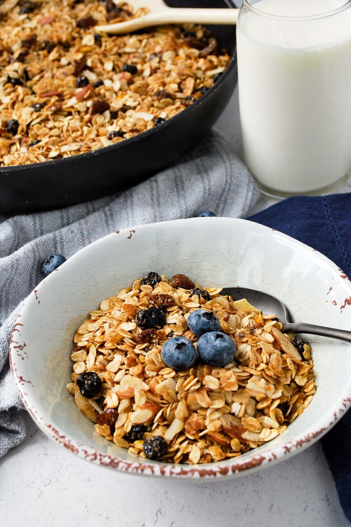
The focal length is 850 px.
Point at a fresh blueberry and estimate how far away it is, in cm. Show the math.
Location: (216, 349)
Opposite edges: (197, 341), (235, 356)
Size in the image = √((235 − 197)² + (356 − 341)²) = 41 px
Real size ≈ 1.6 cm
Distance from the camera = focal length × real size ÷ size in the image = 850 × 1.6 ÷ 41 = 33.2 cm
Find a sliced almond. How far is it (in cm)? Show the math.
Location: (285, 343)
Opposite edges: (271, 327), (300, 360)
Size in the image = √((300 − 271)² + (360 − 327)²) = 44 px
Real size ≈ 1.8 cm
Distance from the camera = focal length × real size ÷ size in the image = 850 × 1.8 ÷ 44 = 34.8 cm
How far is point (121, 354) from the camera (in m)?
0.346
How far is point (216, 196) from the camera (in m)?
0.469
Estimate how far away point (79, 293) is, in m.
0.370
